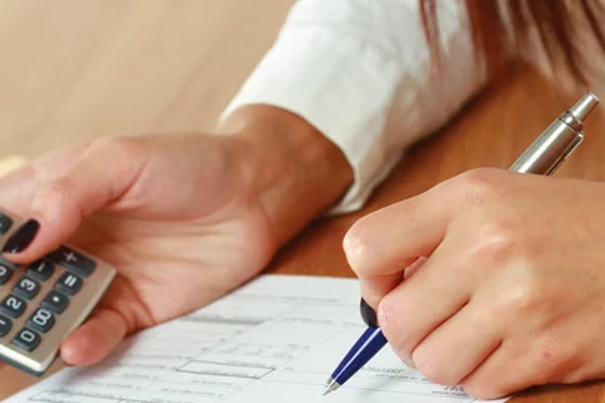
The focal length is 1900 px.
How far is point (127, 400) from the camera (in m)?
0.66
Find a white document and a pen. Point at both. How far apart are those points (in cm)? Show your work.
White document: pixel (248, 381), depth: about 65.1 cm
Pen: pixel (526, 164), depth: about 62.7 cm
Offset in the image plane: about 11.6 cm
Depth offset = 65.1 - 62.7 = 2.4 cm
Distance = sqrt(offset in the image plane^2 + depth offset^2) = sqrt(11.6^2 + 2.4^2) = 11.8 cm
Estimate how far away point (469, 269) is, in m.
0.60
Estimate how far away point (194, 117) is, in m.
0.85
